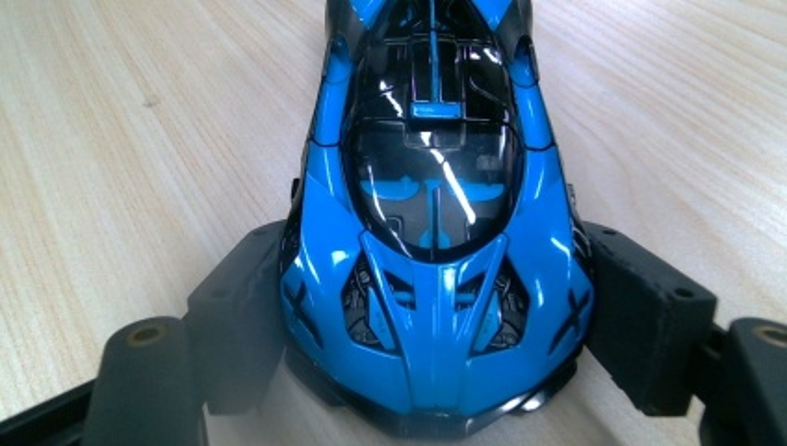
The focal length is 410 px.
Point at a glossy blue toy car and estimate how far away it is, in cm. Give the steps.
Position in the image: (435, 285)
Edges: (290, 217), (576, 217)
Apparent size = 576 − 290 = 286 px
Actual size ≈ 5.7 cm
Depth = focal length × actual size ÷ apparent size = 410 × 5.7 ÷ 286 = 8.2 cm
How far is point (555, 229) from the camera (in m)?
0.08
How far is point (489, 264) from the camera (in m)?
0.08
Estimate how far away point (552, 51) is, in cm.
15.5
